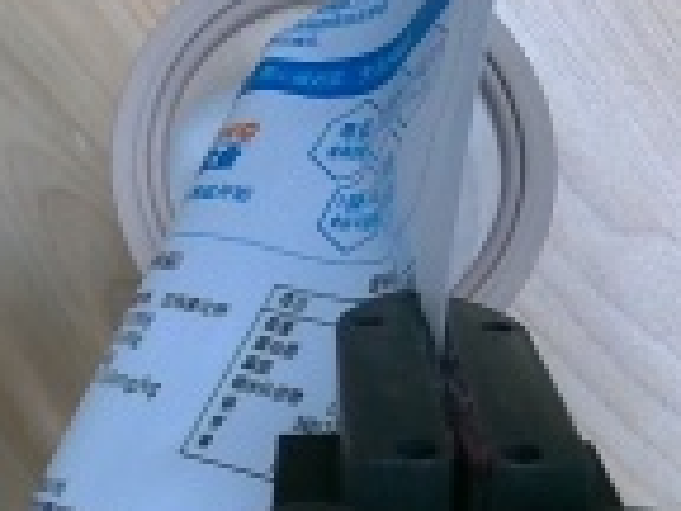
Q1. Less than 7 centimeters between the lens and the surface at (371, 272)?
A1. Nope.

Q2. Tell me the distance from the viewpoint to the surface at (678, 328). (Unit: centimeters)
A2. 28.0 centimeters.

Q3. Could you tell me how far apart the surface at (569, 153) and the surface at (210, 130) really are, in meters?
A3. 0.129 meters.

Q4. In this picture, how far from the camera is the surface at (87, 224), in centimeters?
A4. 26.9 centimeters.

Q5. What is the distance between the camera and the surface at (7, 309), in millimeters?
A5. 265 millimeters.

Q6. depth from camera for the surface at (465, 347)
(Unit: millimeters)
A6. 106 millimeters.

